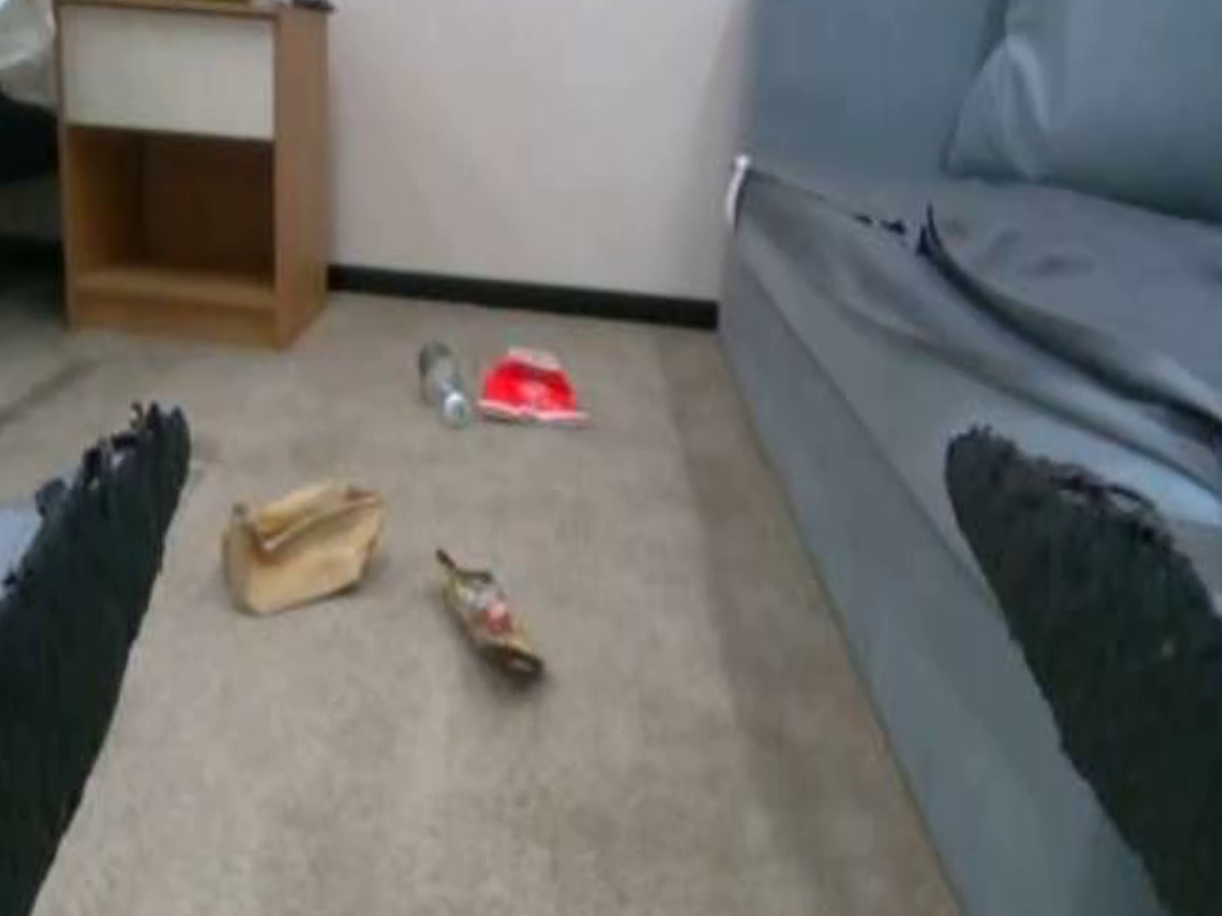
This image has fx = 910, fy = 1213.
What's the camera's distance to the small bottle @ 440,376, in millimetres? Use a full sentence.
Relative to the camera, the small bottle @ 440,376 sits at a depth of 1415 millimetres.
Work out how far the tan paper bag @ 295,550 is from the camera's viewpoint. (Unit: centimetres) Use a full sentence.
The camera sees the tan paper bag @ 295,550 at a depth of 94.3 centimetres.
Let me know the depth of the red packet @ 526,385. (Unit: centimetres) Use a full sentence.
The estimated depth of the red packet @ 526,385 from the camera is 142.3 centimetres.
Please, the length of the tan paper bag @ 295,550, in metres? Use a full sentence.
A ruler laid along the tan paper bag @ 295,550 would read about 0.167 metres.
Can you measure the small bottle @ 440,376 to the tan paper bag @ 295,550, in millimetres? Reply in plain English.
Straight-line distance, the small bottle @ 440,376 to the tan paper bag @ 295,550: 515 millimetres.
